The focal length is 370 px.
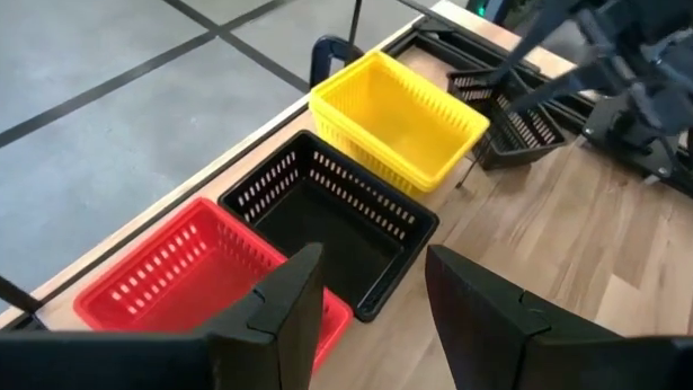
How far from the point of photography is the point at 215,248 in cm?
35.7

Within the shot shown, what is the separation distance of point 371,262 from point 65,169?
1.52 m

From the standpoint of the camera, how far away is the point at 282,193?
411 millimetres

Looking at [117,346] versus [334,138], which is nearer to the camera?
[117,346]

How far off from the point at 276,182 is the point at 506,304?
0.34m

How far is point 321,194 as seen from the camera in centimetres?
42.4

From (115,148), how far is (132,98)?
0.29m

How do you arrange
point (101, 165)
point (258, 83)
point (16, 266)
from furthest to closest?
point (258, 83) → point (101, 165) → point (16, 266)

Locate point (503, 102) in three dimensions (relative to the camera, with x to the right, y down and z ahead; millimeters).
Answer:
(250, -148, 580)

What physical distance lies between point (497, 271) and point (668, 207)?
297mm

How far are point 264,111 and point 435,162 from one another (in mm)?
1425

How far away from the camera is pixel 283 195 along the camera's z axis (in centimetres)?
41.4

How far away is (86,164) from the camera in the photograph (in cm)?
143.3

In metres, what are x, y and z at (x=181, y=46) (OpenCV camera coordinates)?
(-0.854, -0.769, 1.894)

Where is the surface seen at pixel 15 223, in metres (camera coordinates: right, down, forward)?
(-1.155, 0.100, 1.265)

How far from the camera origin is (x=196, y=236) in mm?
328

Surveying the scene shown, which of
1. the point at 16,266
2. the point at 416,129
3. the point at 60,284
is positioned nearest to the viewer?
the point at 60,284

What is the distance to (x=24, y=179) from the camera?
136.2cm

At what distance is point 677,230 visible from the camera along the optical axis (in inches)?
18.86

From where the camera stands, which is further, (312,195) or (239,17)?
(239,17)

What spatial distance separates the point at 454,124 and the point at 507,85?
0.794 feet

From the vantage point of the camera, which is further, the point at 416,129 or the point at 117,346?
the point at 416,129

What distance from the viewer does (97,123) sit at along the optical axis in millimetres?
1550
